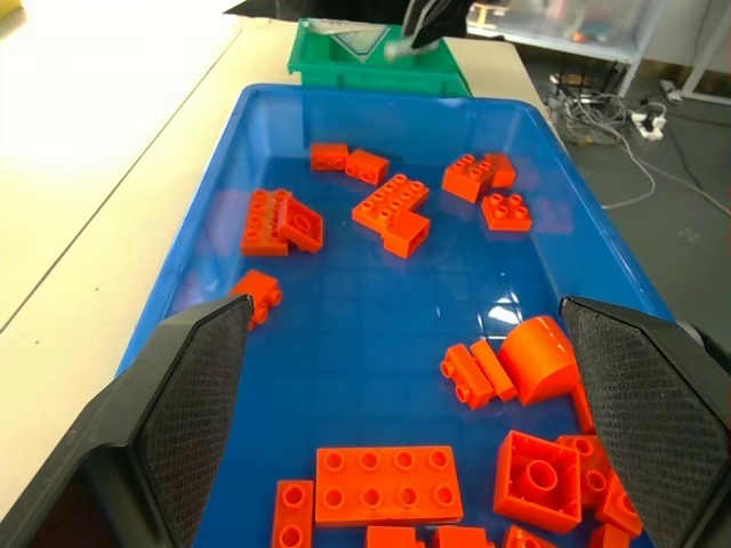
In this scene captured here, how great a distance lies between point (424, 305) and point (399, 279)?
0.080ft

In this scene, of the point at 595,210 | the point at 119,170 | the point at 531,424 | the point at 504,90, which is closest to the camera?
the point at 531,424

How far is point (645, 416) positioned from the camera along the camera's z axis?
0.07 m

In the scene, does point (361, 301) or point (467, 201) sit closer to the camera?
point (361, 301)

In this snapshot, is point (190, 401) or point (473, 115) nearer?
point (190, 401)

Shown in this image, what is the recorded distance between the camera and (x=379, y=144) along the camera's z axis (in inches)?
14.46

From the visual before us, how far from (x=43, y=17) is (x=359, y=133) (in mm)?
499

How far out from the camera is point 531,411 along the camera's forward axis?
220mm

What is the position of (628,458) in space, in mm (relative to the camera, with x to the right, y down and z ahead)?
(45, 31, 77)

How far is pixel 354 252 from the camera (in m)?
0.29

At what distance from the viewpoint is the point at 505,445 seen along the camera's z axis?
7.42 inches

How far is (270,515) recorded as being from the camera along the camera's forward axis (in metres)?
0.18

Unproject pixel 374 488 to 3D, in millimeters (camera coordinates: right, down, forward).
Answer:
(3, 83, 177)

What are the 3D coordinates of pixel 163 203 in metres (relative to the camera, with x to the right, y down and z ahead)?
(-0.140, -0.052, 0.311)

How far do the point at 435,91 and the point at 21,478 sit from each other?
35.1cm

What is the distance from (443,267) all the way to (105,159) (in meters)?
0.28

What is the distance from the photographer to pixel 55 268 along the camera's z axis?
0.27 meters

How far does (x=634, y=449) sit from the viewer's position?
75mm

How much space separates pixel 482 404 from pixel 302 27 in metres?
0.36

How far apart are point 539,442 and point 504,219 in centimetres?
17.2

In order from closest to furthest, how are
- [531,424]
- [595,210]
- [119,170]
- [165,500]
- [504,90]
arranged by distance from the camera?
1. [165,500]
2. [531,424]
3. [595,210]
4. [119,170]
5. [504,90]

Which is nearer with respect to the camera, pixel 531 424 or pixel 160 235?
pixel 531 424

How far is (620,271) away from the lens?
22.7 centimetres
